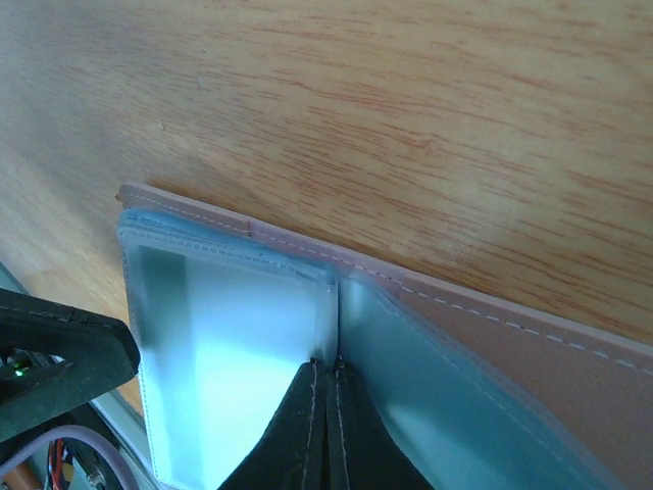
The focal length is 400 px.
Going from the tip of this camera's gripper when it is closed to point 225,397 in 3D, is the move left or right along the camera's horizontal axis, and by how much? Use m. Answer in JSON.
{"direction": "left", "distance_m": 0.027}

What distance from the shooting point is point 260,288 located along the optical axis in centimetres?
8.8

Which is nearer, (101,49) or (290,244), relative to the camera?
(290,244)

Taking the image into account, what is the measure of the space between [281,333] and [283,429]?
29 millimetres

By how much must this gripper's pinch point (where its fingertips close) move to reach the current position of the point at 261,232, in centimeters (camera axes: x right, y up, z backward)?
(-1.6, 3.6, -0.3)

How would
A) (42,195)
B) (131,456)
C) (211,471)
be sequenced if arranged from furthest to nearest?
(131,456), (42,195), (211,471)

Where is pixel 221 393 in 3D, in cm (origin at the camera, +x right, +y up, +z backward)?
(-2.7, -4.1, -10.8)

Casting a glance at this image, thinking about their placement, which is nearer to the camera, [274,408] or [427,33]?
[427,33]

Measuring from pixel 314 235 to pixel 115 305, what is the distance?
0.437 ft

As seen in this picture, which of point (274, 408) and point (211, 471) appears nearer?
point (274, 408)

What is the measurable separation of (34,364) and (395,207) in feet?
1.06

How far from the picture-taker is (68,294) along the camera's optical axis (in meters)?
0.22

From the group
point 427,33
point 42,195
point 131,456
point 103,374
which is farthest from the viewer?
point 131,456

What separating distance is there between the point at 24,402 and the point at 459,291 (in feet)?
0.38

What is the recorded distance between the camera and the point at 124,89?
0.394 feet

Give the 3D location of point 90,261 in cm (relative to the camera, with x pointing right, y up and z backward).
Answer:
(-10.8, -0.9, -18.4)

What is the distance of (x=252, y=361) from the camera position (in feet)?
0.32

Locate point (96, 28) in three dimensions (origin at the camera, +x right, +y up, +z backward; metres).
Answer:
(-0.069, 0.065, -0.120)

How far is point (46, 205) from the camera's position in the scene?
0.20 m

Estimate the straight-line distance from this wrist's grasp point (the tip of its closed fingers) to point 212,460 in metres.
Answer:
0.06

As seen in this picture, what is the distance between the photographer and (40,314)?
97mm

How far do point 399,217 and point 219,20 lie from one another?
0.06m

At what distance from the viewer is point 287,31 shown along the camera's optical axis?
77mm

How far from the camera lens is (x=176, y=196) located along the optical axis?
11.9cm

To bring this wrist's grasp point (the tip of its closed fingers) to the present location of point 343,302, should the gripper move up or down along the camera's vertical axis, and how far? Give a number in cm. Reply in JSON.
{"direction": "up", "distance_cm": 2.1}

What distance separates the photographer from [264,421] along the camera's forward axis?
0.10m

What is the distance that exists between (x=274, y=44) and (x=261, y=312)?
57 mm
